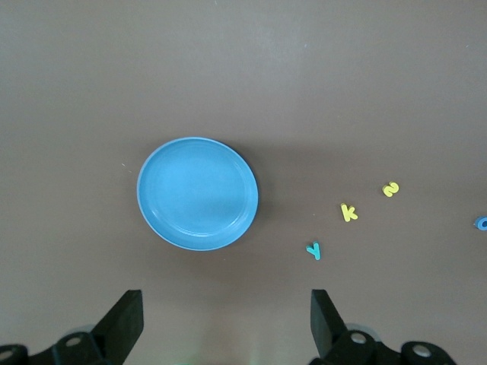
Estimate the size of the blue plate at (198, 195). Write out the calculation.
Physical size ~ 19.8 cm
Opposite edges: (137, 193), (257, 193)
Size in the image = 257 - 137 = 120 px
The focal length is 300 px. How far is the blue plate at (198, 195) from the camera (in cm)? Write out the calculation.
Depth = focal length * physical size / size in the image = 300 * 19.8 / 120 = 49.5 cm
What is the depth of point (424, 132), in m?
0.469
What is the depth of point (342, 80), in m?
0.448
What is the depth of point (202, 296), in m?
0.575
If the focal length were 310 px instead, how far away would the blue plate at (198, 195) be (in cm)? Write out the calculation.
Depth = focal length * physical size / size in the image = 310 * 19.8 / 120 = 51.1 cm
